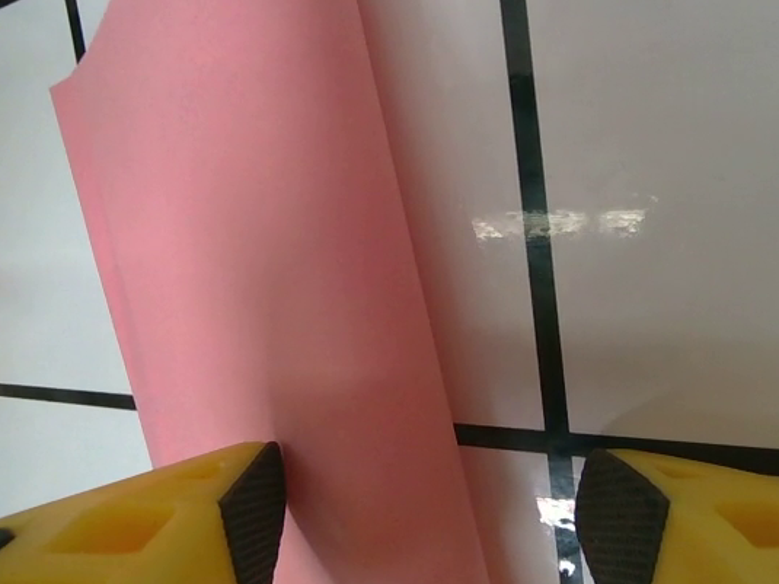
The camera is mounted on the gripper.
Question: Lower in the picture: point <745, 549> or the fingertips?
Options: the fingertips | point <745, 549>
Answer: point <745, 549>

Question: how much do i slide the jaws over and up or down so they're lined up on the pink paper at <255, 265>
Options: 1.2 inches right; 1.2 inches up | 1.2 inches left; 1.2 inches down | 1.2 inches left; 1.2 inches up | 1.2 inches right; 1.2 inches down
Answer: 1.2 inches left; 1.2 inches up

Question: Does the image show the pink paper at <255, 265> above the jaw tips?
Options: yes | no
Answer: yes

